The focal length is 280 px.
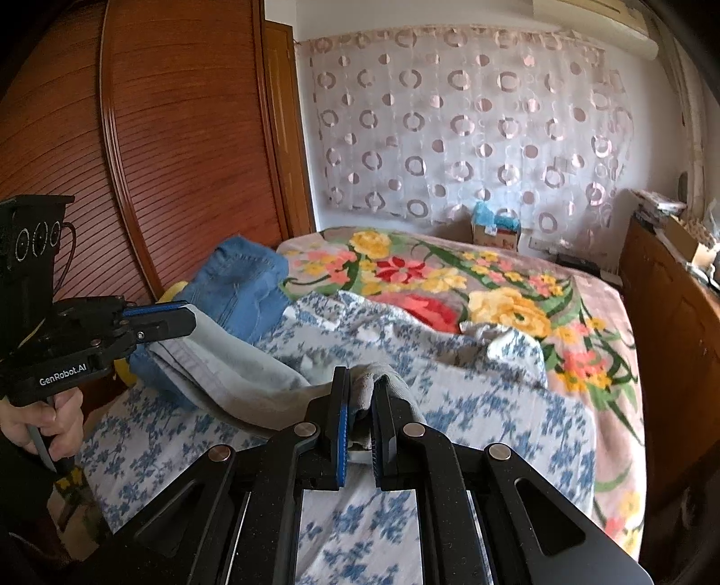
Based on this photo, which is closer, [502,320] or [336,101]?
[502,320]

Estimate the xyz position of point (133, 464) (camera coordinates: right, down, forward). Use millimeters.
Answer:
(-273, 188, 229)

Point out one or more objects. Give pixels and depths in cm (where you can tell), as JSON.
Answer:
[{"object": "wooden wardrobe door", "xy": [180, 135], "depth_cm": 64.1}, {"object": "pants", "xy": [252, 378]}, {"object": "jeans", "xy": [243, 279]}, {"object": "flowered blanket", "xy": [495, 288], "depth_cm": 91.7}, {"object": "floral sheet", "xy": [473, 405], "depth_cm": 31.6}]

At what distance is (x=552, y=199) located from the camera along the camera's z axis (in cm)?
140.7

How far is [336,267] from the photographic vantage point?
1.04 meters

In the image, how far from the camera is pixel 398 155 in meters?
1.75

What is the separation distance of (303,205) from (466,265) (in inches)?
61.63

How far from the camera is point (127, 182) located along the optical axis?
539 mm

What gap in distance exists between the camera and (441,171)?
168.2 cm

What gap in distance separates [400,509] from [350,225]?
2199 mm

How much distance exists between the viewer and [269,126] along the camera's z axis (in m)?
0.96

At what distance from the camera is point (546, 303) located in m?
0.84

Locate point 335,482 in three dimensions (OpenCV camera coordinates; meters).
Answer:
(-0.005, 0.047, 0.068)

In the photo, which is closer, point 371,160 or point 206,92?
point 206,92

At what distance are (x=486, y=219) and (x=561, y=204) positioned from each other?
56.7 centimetres

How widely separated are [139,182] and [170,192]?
0.398ft

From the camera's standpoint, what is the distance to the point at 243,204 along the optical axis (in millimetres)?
988

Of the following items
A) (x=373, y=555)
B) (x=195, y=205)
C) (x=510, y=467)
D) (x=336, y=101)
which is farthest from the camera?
(x=336, y=101)
